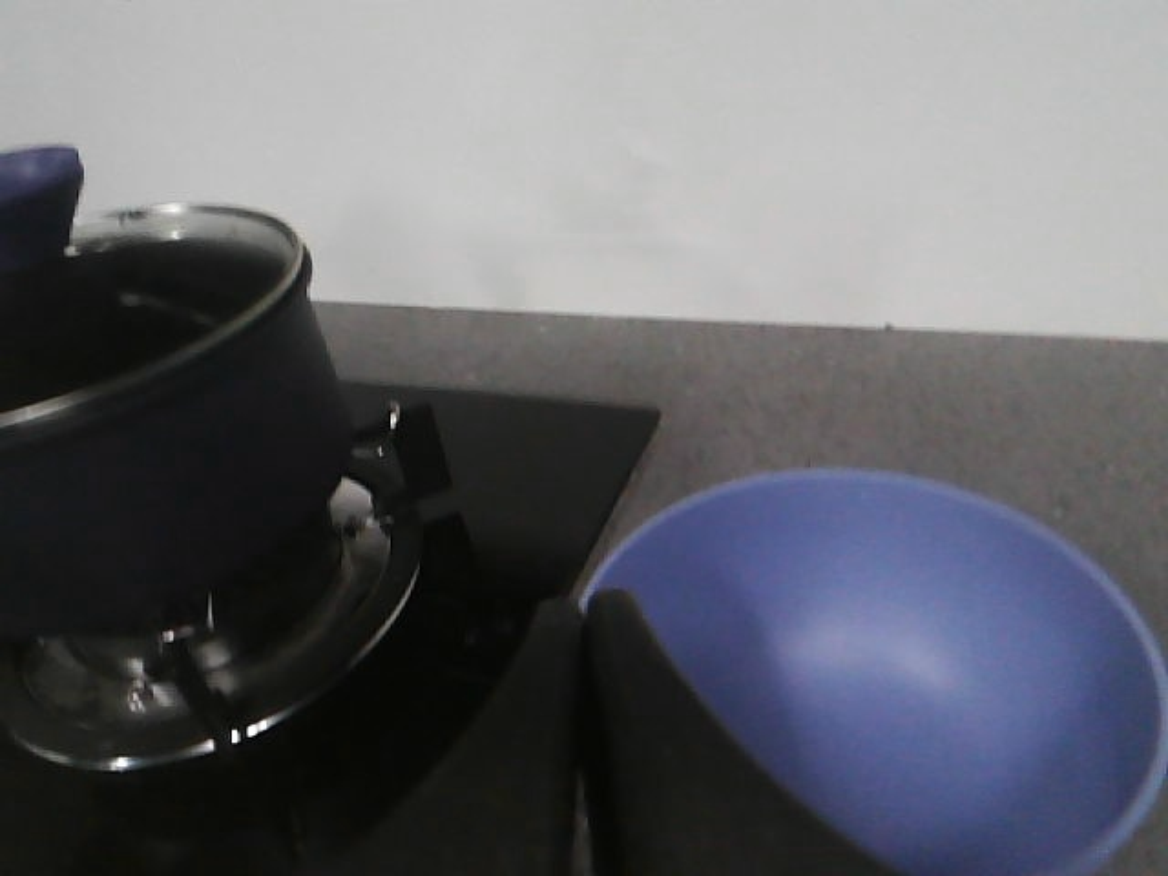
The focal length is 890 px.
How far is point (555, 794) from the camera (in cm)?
7.1
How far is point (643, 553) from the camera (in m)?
0.29
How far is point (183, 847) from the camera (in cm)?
29.4
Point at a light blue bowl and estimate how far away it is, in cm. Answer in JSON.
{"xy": [915, 656], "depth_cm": 29.3}
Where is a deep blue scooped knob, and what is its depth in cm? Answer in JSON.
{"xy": [39, 177], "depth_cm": 28.5}
